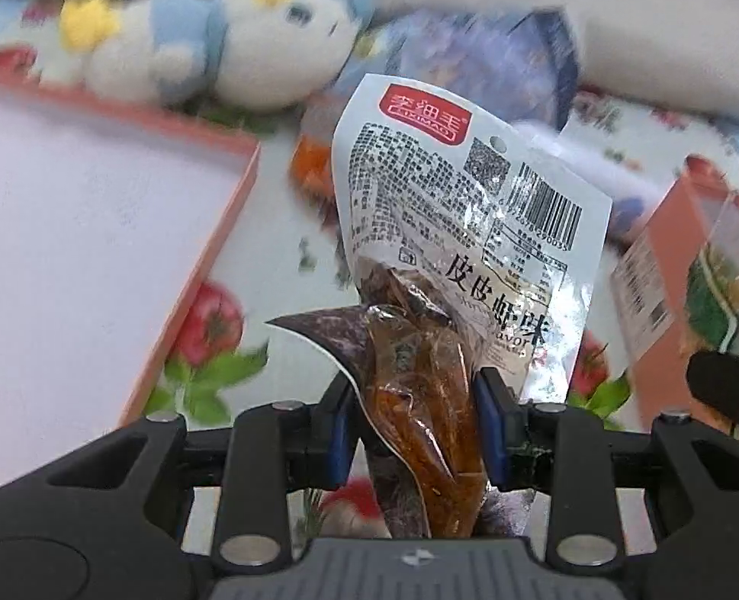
Operator: How far is it from the floral sheet at <284, 258> over to pixel <148, 56>? Reply in plain English.
Robot: A straight line from the floral sheet at <284, 258> to pixel <148, 56> would be 188 mm long.
Operator: Which is at less depth: pixel <180, 372> or pixel <347, 184>? Reply in plain English.
Robot: The nearer to the camera, of pixel <180, 372> and pixel <347, 184>, is pixel <347, 184>.
